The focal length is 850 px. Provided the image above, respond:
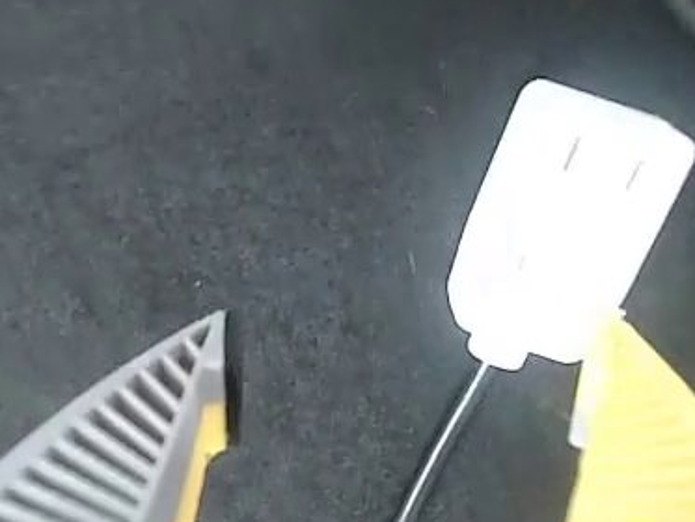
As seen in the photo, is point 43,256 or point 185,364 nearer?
point 185,364

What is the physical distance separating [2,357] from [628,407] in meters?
0.143

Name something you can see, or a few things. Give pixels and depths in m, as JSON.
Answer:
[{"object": "white two-slot outlet socket", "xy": [569, 228], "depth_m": 0.161}]

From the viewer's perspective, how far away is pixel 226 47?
169mm

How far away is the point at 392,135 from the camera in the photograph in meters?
0.175

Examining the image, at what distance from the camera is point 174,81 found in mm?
171

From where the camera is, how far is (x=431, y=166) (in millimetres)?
177

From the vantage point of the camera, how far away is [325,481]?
202 mm

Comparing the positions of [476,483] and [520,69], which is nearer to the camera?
[520,69]

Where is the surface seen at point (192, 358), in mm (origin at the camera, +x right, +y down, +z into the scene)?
(-22, 14, 118)

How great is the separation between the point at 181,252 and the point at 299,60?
49mm

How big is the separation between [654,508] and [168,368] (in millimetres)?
61

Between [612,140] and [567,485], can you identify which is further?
[567,485]

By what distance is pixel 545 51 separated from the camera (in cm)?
16.9

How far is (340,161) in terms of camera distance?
17.7 centimetres

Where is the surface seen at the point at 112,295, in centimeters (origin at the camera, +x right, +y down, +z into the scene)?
(-5.3, 0.8, 18.8)

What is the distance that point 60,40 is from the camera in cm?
16.8

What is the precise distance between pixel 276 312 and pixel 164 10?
0.069 meters
